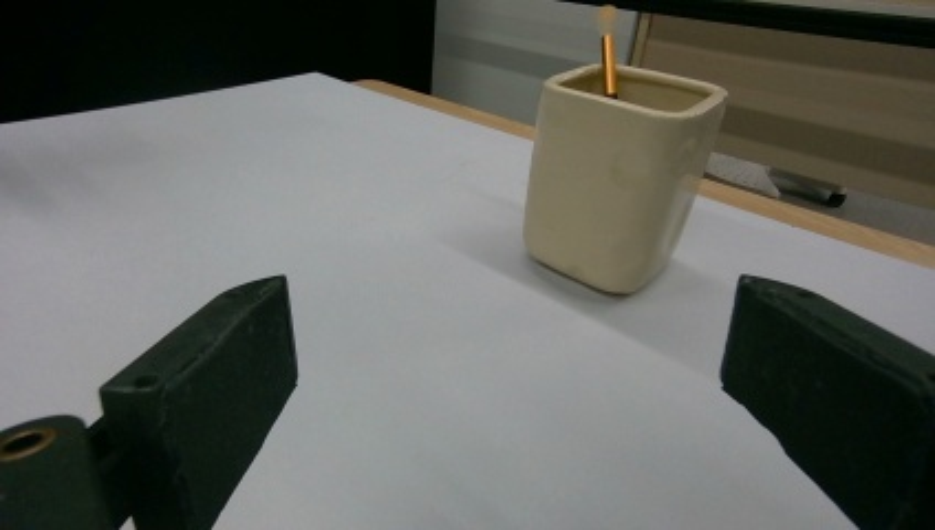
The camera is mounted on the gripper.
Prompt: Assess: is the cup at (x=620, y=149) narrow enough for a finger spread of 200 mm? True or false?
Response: True

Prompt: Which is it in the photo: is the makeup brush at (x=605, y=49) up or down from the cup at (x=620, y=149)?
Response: up

